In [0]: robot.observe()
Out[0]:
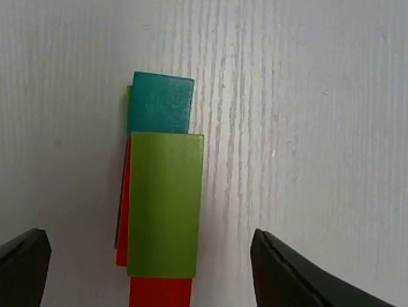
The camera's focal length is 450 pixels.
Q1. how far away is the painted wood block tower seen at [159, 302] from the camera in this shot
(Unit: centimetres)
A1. about 17.6 cm

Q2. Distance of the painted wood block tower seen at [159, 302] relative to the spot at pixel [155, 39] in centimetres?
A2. about 12.3 cm

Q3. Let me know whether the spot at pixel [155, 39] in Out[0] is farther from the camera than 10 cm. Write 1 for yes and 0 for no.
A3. 1

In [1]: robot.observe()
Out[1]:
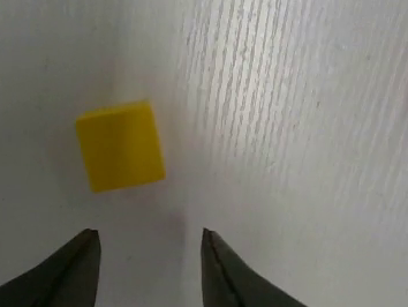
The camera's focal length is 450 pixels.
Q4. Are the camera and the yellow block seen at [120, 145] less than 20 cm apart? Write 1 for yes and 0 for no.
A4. 1

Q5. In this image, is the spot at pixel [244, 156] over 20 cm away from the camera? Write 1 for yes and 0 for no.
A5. 0

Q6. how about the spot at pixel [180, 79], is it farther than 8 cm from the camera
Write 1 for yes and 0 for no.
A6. 1

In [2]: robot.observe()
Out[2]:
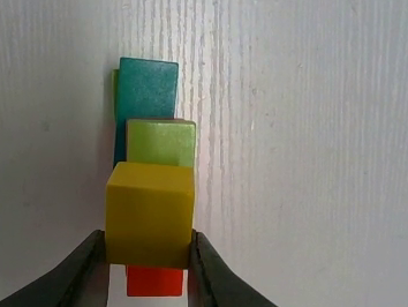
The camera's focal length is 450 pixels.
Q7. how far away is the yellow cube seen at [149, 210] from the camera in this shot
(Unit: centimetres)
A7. about 12.7 cm

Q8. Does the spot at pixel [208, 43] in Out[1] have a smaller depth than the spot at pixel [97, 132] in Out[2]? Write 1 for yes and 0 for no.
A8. 1

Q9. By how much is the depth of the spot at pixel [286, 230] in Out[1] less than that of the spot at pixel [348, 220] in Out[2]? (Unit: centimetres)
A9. 8.1 cm

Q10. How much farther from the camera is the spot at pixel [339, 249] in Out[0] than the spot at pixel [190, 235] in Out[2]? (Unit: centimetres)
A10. 10.5 cm

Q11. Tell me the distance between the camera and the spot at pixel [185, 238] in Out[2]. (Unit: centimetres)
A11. about 13.0 cm

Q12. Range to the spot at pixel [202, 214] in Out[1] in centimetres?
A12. about 17.5 cm

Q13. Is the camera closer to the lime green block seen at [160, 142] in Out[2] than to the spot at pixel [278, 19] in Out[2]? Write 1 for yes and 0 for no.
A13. 1

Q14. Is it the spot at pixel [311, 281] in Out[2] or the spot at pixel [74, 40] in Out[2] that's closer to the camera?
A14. the spot at pixel [74, 40] in Out[2]

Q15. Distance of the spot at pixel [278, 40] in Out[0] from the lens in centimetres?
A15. about 22.8 cm

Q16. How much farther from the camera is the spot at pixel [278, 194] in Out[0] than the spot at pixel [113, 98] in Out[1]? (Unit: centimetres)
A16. 6.8 cm

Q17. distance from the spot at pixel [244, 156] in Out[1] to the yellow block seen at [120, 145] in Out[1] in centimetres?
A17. about 5.1 cm

